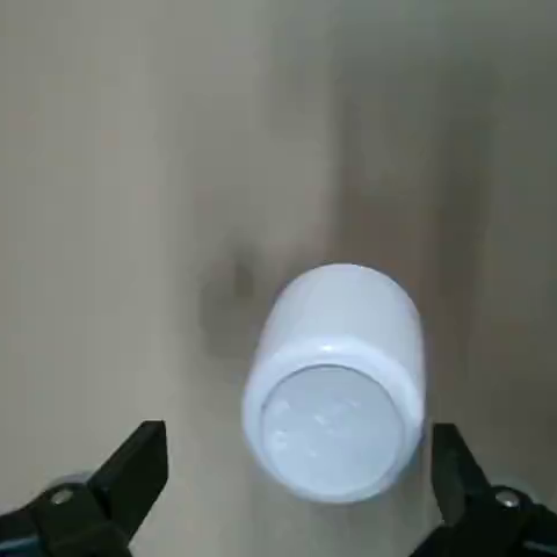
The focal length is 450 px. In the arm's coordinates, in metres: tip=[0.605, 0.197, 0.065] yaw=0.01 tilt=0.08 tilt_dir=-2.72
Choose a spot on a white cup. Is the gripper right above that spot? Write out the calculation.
White cup: pixel (335, 391)
Spot straight below the gripper: (302, 430)
Offset right in the picture ≈ 0.013 m
Offset up in the picture ≈ 0.023 m
Picture right, in the arm's axes = (cos(yaw), sin(yaw)) = (cos(0.01), sin(0.01)) = (1.000, 0.010)
Picture up, in the arm's axes = (-sin(yaw), cos(yaw)) = (-0.010, 1.000)
Move = offset right × picture right + offset up × picture up = 0.013 × (1.000, 0.010) + 0.023 × (-0.010, 1.000) = (0.013, 0.023) m
New position = tip + move = (0.605, 0.197) + (0.013, 0.023) = (0.618, 0.220) m
Length of the move = √(0.013² + 0.023²) = 0.026 m
Lined up (within 0.02 m)? 0.026 ≥ 0.02, so no
